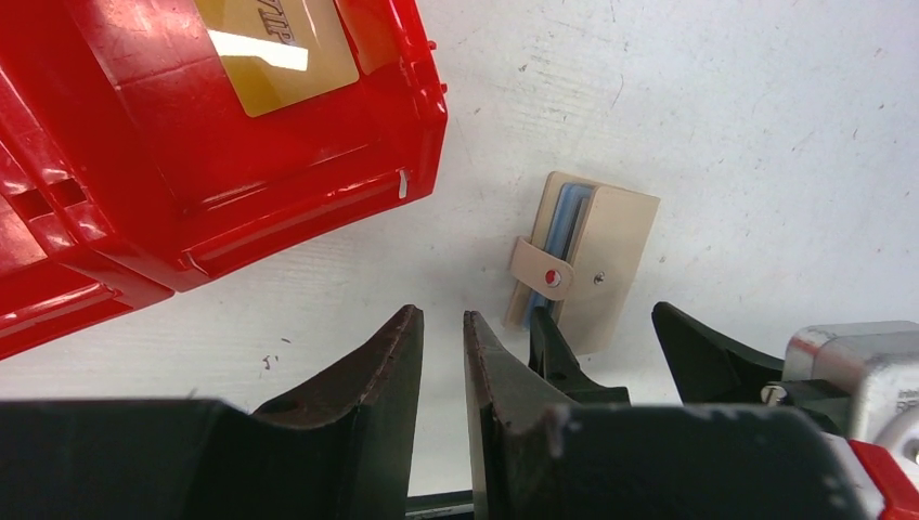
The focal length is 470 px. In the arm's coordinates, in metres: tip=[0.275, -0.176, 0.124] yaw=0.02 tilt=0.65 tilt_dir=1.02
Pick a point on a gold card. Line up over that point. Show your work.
Gold card: pixel (276, 54)
Going straight down, the gripper lands at: (367, 228)
Offset right in the picture: about -0.035 m
Offset up in the picture: about 0.085 m
Picture right, in the arm's axes = (cos(yaw), sin(yaw)) = (cos(0.02), sin(0.02)) = (1.000, 0.020)
Picture up, in the arm's axes = (-sin(yaw), cos(yaw)) = (-0.020, 1.000)
Move = offset right * picture right + offset up * picture up = -0.035 * (1.000, 0.020) + 0.085 * (-0.020, 1.000) = (-0.037, 0.084) m
Target = tip + move = (0.275, -0.176) + (-0.037, 0.084) = (0.238, -0.092) m
Length of the move = sqrt((-0.037)^2 + 0.084^2) = 0.092 m
Lined up to begin with (within 0.02 m)? 0.092 >= 0.02, so no
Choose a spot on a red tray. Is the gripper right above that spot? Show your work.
Red tray: pixel (163, 173)
Going straight down, the gripper lands at: (367, 228)
Offset right in the picture: about -0.089 m
Offset up in the picture: about 0.035 m
Picture right, in the arm's axes = (cos(yaw), sin(yaw)) = (cos(0.02), sin(0.02)) = (1.000, 0.020)
Picture up, in the arm's axes = (-sin(yaw), cos(yaw)) = (-0.020, 1.000)
Move = offset right * picture right + offset up * picture up = -0.089 * (1.000, 0.020) + 0.035 * (-0.020, 1.000) = (-0.090, 0.033) m
Target = tip + move = (0.275, -0.176) + (-0.090, 0.033) = (0.185, -0.143) m
Length of the move = sqrt((-0.090)^2 + 0.033^2) = 0.096 m
Lined up (within 0.02 m)? 0.096 >= 0.02, so no
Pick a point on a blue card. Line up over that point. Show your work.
Blue card: pixel (566, 217)
Going straight down, the gripper lands at: (367, 228)
Offset right in the picture: about 0.117 m
Offset up in the picture: about -0.001 m
Picture right, in the arm's axes = (cos(yaw), sin(yaw)) = (cos(0.02), sin(0.02)) = (1.000, 0.020)
Picture up, in the arm's axes = (-sin(yaw), cos(yaw)) = (-0.020, 1.000)
Move = offset right * picture right + offset up * picture up = 0.117 * (1.000, 0.020) + (-0.001) * (-0.020, 1.000) = (0.117, 0.001) m
Target = tip + move = (0.275, -0.176) + (0.117, 0.001) = (0.392, -0.175) m
Length of the move = sqrt(0.117^2 + 0.001^2) = 0.117 m
Lined up to begin with (within 0.02 m)? 0.117 >= 0.02, so no
